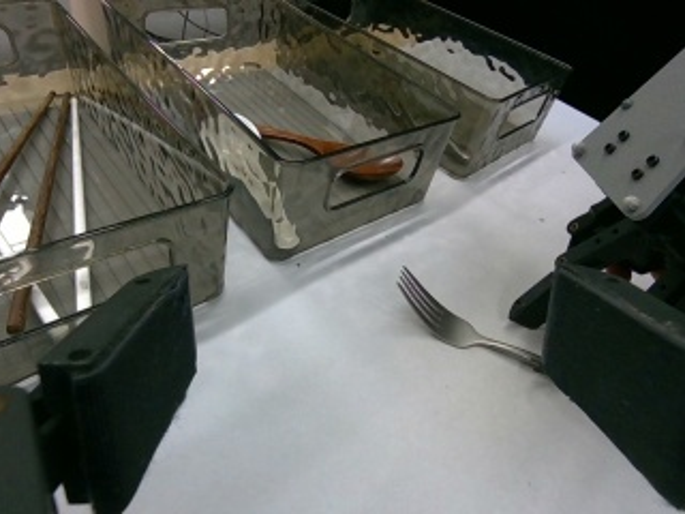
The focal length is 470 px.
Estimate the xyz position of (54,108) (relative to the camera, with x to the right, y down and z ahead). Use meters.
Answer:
(-0.232, -0.120, 0.367)

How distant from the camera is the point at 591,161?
227 mm

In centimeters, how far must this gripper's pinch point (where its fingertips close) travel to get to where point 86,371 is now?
6.8

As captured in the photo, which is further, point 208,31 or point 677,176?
point 208,31

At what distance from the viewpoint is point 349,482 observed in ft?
0.69

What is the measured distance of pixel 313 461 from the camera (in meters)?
0.21

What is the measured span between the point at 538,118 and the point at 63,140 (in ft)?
1.37

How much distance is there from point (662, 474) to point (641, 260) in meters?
0.21

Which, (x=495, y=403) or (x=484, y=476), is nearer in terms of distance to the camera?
(x=484, y=476)

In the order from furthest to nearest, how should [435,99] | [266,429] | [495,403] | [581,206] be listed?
[581,206] > [435,99] > [495,403] > [266,429]

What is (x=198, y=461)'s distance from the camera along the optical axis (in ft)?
0.67

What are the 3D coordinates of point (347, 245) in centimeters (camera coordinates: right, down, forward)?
(0.4, -0.8, 32.3)

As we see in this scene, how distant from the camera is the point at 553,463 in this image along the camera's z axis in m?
0.24

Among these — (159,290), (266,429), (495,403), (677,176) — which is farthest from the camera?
(495,403)

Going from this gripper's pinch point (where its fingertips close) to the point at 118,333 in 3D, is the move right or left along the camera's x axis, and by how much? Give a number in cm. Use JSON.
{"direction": "left", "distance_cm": 4.1}

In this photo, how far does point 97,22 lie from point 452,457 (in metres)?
0.41

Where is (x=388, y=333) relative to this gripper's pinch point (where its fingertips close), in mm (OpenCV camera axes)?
(20, 37, 163)

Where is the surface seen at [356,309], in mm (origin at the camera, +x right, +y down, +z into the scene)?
(8, 32, 285)

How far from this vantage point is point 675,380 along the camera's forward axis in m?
0.07

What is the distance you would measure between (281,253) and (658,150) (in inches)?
7.96

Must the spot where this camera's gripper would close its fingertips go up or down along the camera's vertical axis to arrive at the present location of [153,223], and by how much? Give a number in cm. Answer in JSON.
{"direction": "up", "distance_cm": 2.2}

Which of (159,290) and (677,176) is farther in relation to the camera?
(677,176)

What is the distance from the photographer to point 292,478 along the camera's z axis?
0.21 metres

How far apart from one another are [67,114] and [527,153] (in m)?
0.42

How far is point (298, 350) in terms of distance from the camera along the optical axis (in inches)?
10.07

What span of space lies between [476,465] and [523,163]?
31.8 cm

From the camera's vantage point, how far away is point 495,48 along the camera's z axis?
49.0 cm
